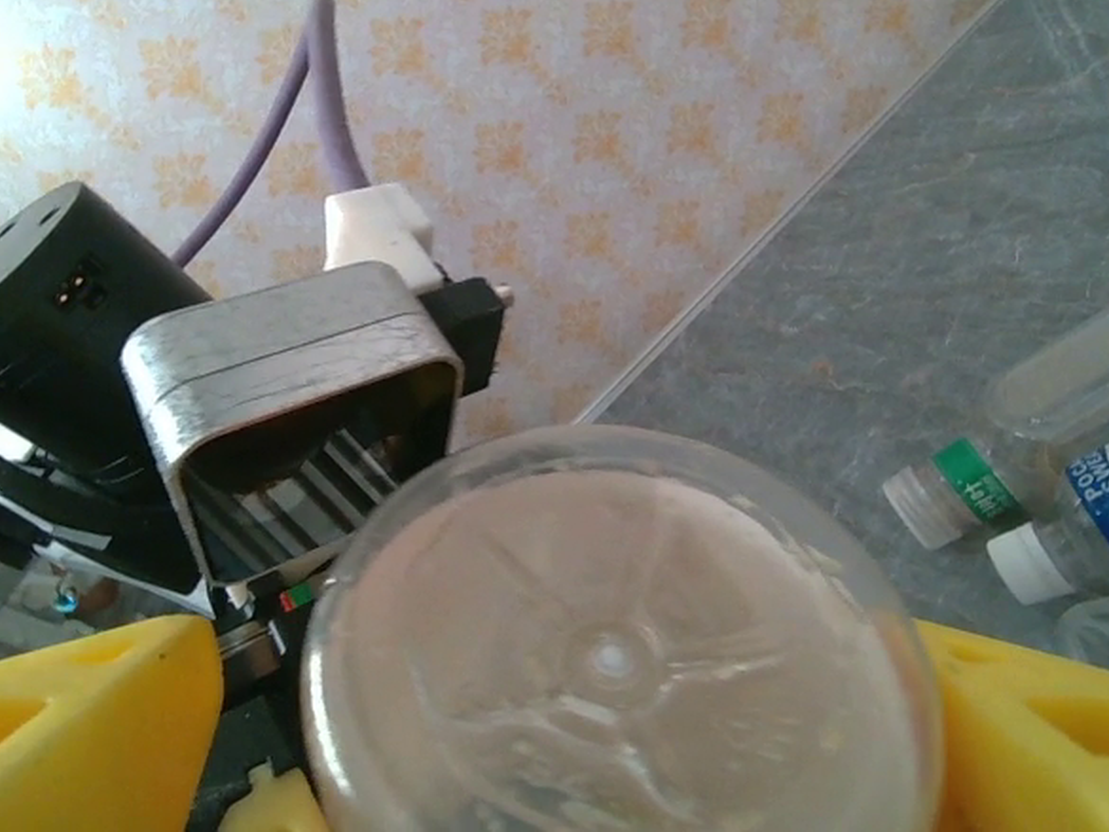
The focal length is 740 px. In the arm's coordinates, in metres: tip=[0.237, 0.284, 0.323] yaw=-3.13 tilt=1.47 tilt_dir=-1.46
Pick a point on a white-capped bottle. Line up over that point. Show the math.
White-capped bottle: pixel (1073, 552)
Where the gripper would land: (533, 649)
Offset right in the picture ~ 0.061 m
Offset up in the picture ~ 0.149 m
Picture right, in the arm's axes = (cos(yaw), sin(yaw)) = (cos(-3.13), sin(-3.13)) = (-1.000, -0.012)
Picture up, in the arm's axes = (-sin(yaw), cos(yaw)) = (0.012, -1.000)
Move = offset right * picture right + offset up * picture up = 0.061 * (-1.000, -0.012) + 0.149 * (0.012, -1.000) = (-0.059, -0.150) m
New position = tip + move = (0.237, 0.284) + (-0.059, -0.150) = (0.178, 0.134) m
Distance to move = sqrt((-0.059)**2 + (-0.150)**2) = 0.161 m
Lined up before moving (within 0.02 m)? 0.161 >= 0.02, so no
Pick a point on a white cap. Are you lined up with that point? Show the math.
White cap: pixel (1018, 556)
Where the gripper would land: (533, 649)
Offset right in the picture ~ 0.043 m
Offset up in the picture ~ 0.157 m
Picture right, in the arm's axes = (cos(yaw), sin(yaw)) = (cos(-3.13), sin(-3.13)) = (-1.000, -0.012)
Picture up, in the arm's axes = (-sin(yaw), cos(yaw)) = (0.012, -1.000)
Move = offset right * picture right + offset up * picture up = 0.043 * (-1.000, -0.012) + 0.157 * (0.012, -1.000) = (-0.041, -0.158) m
New position = tip + move = (0.237, 0.284) + (-0.041, -0.158) = (0.196, 0.126) m
Distance to move = sqrt((-0.041)**2 + (-0.158)**2) = 0.163 m
Lined up (within 0.02 m)? 0.163 >= 0.02, so no
